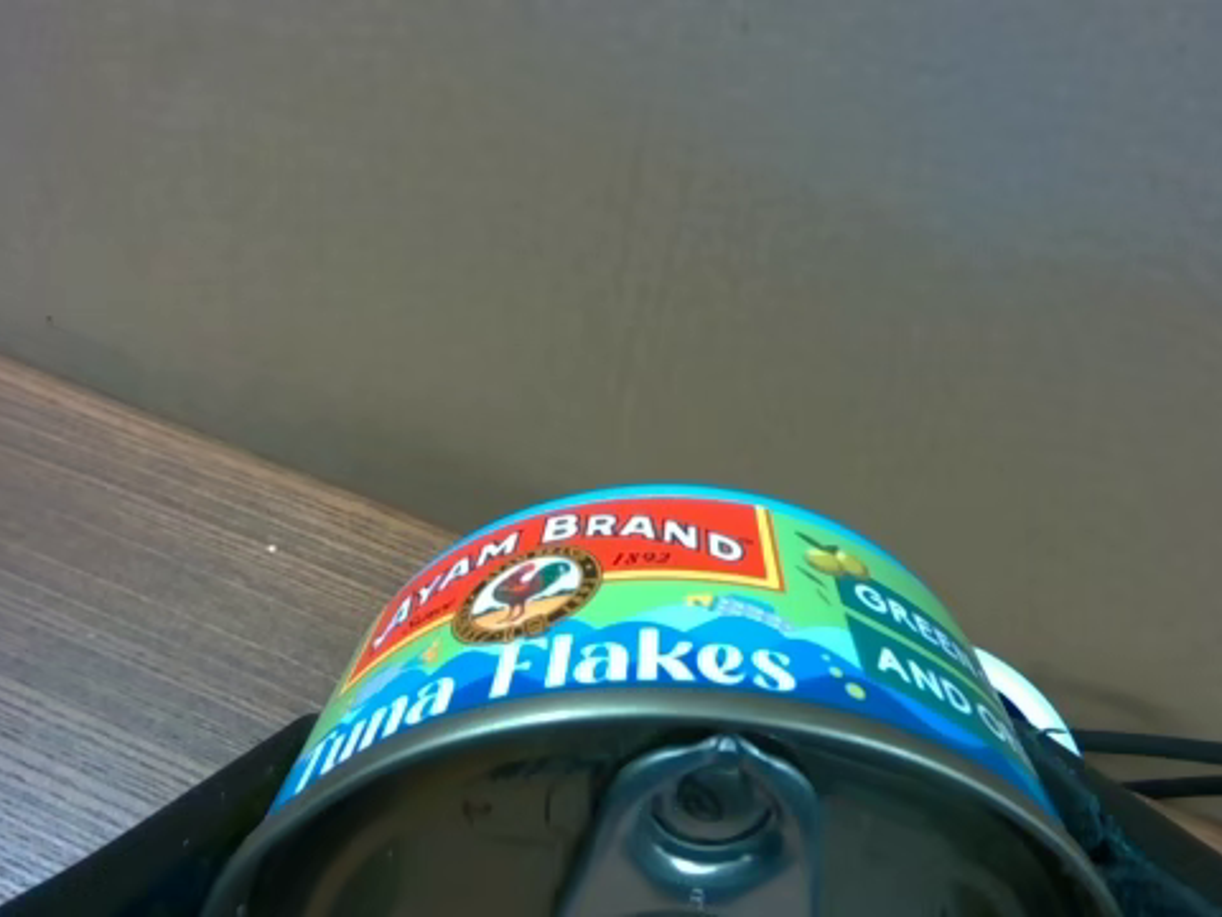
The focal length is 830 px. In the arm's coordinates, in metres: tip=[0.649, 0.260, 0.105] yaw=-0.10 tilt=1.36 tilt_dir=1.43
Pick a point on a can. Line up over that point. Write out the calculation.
Can: pixel (663, 717)
Where the gripper would land: (667, 759)
Offset right in the image ≈ -0.006 m
Offset up in the image ≈ -0.019 m (measured parallel to the ground, though from here the point appears above the landing spot)
Image right, in the arm's axes = (cos(yaw), sin(yaw)) = (cos(-0.10), sin(-0.10)) = (0.995, -0.100)
Image up, in the arm's axes = (-sin(yaw), cos(yaw)) = (0.100, 0.995)
Move = offset right × image right + offset up × image up = -0.006 × (0.995, -0.100) + (-0.019) × (0.100, 0.995) = (-0.008, -0.018) m
Target = tip + move = (0.649, 0.260) + (-0.008, -0.018) = (0.641, 0.242) m
Length of the move = √((-0.008)² + (-0.018)²) = 0.01970 m
Lined up before the move (within 0.02 m)? 0.01970 < 0.02, so yes
